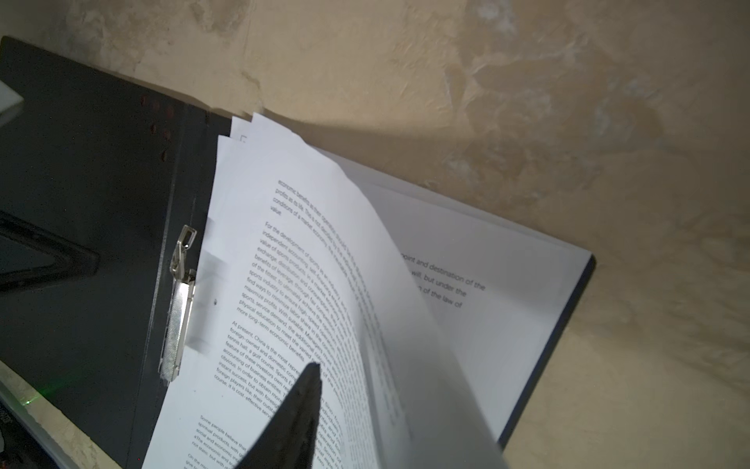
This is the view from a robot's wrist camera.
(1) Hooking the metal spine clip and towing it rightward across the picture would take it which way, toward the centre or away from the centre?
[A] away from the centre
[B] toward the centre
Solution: B
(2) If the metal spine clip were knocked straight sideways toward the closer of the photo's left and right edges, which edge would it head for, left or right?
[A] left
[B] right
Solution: A
